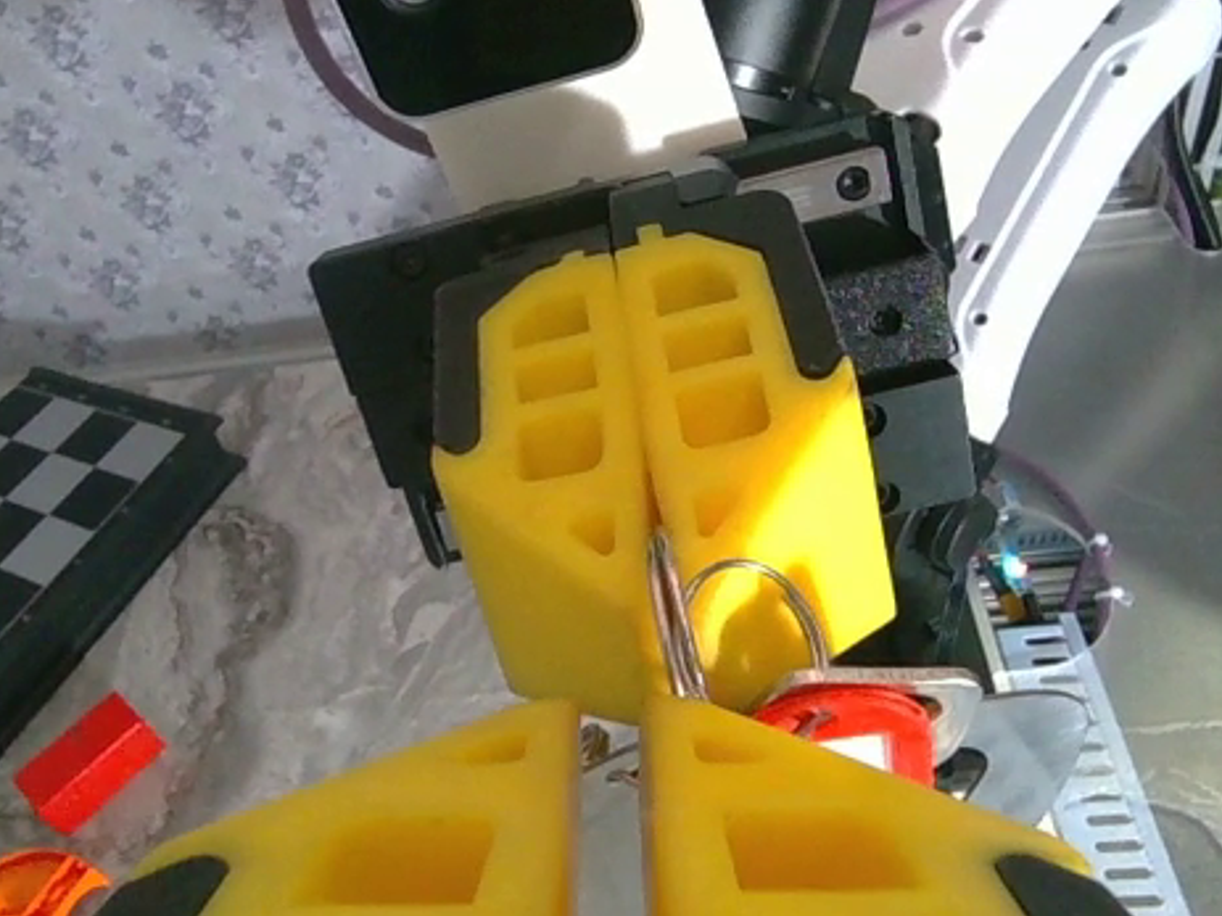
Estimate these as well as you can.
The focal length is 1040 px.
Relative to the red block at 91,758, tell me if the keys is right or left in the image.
Right.
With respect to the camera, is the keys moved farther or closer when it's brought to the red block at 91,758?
Farther.
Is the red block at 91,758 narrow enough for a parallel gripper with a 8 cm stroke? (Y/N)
Y.
